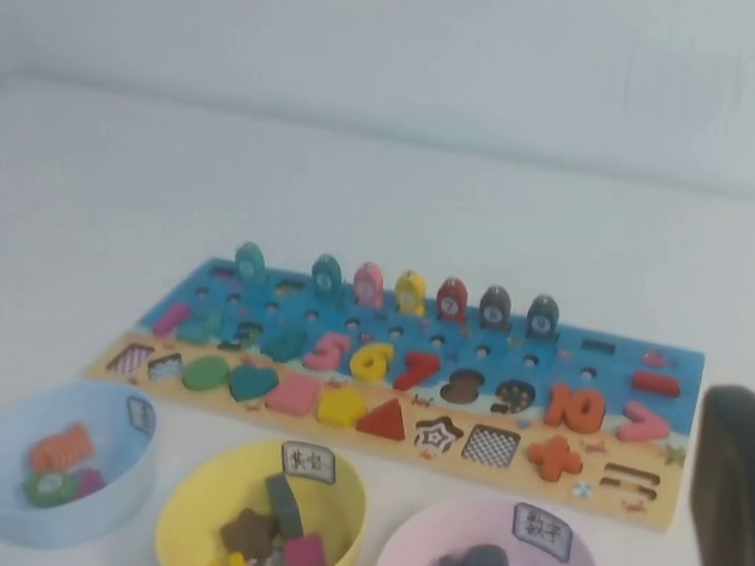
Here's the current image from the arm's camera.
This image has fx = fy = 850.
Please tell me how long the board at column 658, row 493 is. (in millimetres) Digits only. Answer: 442
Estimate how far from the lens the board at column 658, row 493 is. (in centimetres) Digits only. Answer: 53.5
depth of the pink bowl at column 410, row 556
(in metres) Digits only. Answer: 0.480
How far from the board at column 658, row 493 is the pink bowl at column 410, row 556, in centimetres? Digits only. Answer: 16.5
